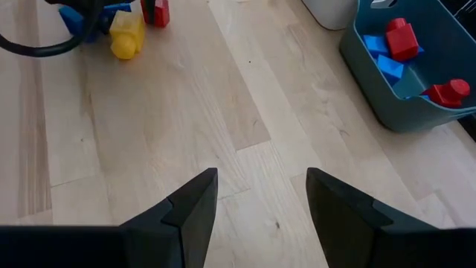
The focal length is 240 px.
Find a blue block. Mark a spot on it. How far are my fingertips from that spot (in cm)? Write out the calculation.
Where the fingertips would meet: pixel (263, 176), depth ≈ 10.9 cm
Blue block: pixel (390, 67), depth ≈ 33.9 cm
Ahead = object depth - fingertip depth = 33.9 - 10.9 = 23.0 cm
Right of the fingertips ≈ 20.5 cm
Down from the fingertips ≈ -11.6 cm
Distance = √(ahead² + right² + down²) = √(23.0² + 20.5² + (-11.6)²) = 32.9 cm
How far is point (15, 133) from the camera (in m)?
0.248
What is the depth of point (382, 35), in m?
0.400
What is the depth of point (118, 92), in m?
0.288
